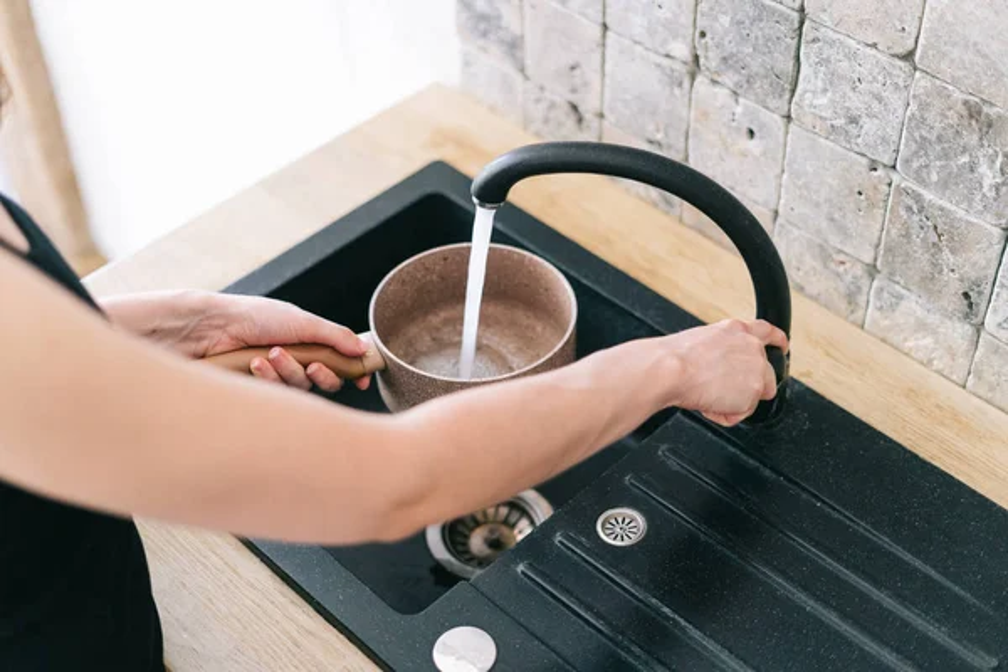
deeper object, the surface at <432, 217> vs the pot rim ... The surface at <432, 217>
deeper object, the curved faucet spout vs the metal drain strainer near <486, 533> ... The metal drain strainer
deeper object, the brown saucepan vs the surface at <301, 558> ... The brown saucepan
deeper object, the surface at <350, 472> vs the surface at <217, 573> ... The surface at <217, 573>
